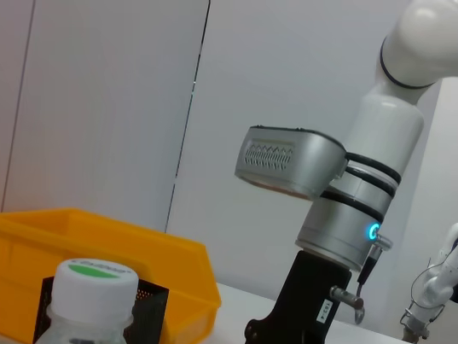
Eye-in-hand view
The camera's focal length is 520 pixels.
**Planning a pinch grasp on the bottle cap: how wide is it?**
approximately 3.1 centimeters

